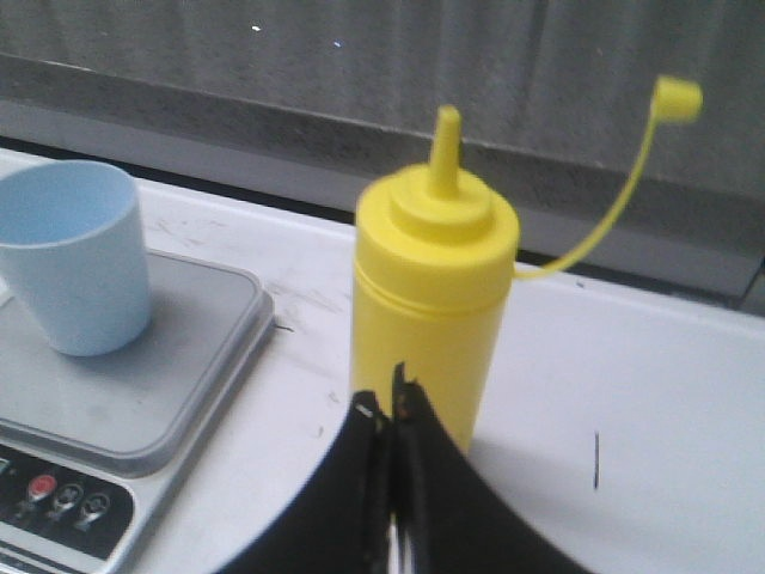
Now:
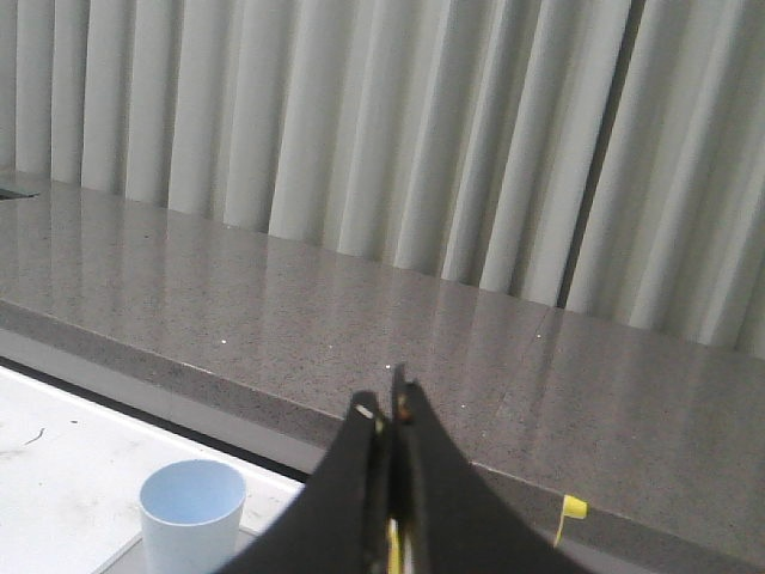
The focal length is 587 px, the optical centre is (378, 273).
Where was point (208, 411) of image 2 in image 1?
[104, 128]
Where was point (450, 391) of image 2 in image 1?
[423, 64]
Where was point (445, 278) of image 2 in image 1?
out of view
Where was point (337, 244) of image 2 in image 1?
out of view
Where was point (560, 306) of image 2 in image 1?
out of view
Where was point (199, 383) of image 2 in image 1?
[77, 88]
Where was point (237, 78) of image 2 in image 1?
out of view
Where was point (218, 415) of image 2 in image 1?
[118, 131]
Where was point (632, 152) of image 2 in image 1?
out of view
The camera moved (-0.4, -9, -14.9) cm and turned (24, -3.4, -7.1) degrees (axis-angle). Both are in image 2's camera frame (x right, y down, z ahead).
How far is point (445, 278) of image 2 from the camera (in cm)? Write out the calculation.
In image 1: out of view, so can't triangulate
Depth ≈ 122.1 cm
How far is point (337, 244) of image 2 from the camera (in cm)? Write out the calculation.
In image 1: out of view, so can't triangulate
Depth ≈ 131.6 cm
